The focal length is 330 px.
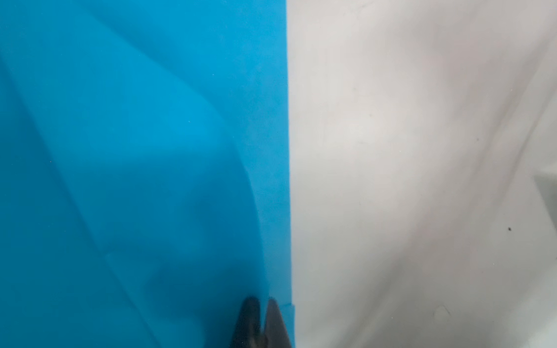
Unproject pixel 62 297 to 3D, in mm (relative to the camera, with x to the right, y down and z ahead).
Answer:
(-52, 27, 80)

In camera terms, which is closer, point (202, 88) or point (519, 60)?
point (202, 88)

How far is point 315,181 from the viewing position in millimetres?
107

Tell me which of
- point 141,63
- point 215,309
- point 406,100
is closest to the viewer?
point 141,63

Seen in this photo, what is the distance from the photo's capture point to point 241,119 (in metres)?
0.093

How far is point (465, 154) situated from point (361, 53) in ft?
0.214

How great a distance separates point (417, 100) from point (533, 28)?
8.4 centimetres

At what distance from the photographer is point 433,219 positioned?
136 millimetres

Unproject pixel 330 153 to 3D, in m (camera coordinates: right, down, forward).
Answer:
(0.017, -0.007, 0.108)

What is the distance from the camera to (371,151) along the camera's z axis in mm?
116

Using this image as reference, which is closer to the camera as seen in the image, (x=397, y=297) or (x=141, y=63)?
(x=141, y=63)

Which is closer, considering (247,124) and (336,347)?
(247,124)

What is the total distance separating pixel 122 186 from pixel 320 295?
0.071m

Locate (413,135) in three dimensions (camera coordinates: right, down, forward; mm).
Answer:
(49, -14, 124)

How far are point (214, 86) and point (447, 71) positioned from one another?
3.73 inches

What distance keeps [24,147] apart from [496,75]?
172 mm

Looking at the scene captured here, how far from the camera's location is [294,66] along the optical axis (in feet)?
0.319

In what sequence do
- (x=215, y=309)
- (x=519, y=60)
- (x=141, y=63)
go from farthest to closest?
(x=519, y=60) > (x=215, y=309) > (x=141, y=63)

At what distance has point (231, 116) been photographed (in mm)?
91

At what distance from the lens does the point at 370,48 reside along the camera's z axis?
0.110 meters

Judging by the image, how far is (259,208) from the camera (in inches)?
3.94

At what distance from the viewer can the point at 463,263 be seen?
149 millimetres

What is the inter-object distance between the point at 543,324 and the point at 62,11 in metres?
0.242
